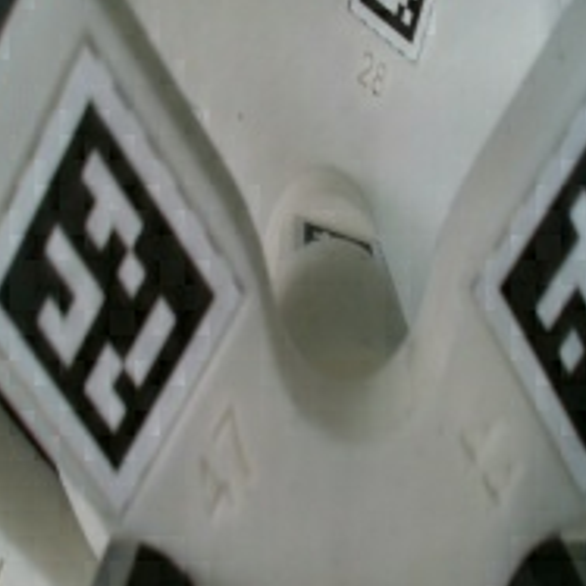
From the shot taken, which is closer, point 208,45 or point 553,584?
point 553,584

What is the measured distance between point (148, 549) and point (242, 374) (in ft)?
0.062

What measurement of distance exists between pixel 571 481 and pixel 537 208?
0.022m

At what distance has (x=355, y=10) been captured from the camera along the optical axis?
166 millimetres

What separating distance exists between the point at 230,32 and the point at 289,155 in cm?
3.0

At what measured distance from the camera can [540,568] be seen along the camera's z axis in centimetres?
6.3

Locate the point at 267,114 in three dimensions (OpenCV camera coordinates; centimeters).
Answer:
(-0.9, -3.5, 17.3)

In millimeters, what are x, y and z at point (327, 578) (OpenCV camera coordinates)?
(5, 21, 65)

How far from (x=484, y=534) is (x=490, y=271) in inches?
0.82

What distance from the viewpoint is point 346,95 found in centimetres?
17.1

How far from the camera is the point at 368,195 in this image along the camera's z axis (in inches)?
6.99

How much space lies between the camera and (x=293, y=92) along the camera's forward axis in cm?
17.1

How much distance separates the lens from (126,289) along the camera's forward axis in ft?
0.184

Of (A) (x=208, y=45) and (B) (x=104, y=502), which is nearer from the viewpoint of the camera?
(B) (x=104, y=502)

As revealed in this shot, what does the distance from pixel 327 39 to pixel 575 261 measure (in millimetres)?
124

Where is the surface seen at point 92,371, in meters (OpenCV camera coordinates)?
(-0.023, 0.005, 0.058)

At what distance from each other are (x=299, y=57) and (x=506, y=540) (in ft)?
0.413

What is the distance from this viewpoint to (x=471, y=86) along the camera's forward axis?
0.557 feet

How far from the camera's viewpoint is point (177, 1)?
167 mm

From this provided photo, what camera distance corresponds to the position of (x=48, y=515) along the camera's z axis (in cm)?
18.9

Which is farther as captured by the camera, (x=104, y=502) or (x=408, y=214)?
(x=408, y=214)
